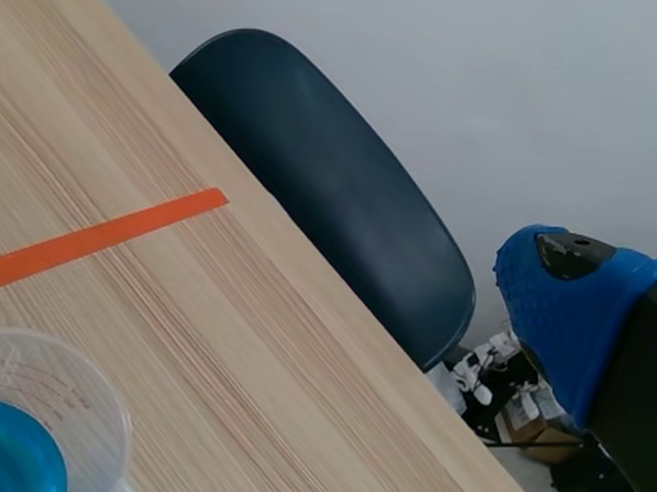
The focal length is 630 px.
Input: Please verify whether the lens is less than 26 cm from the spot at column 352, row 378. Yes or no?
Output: No.
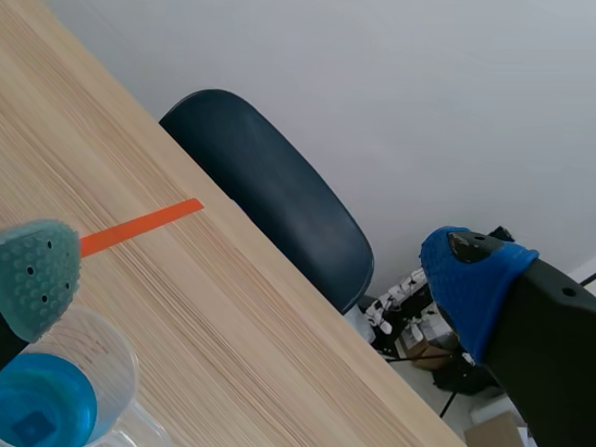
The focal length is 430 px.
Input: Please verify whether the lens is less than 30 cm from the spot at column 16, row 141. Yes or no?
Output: No.
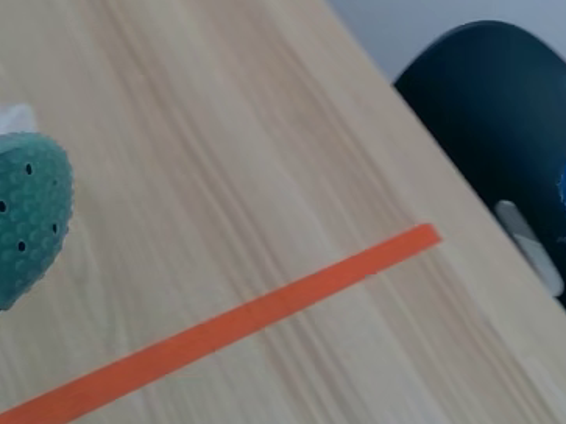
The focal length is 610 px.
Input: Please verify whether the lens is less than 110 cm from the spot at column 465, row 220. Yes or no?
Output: Yes.
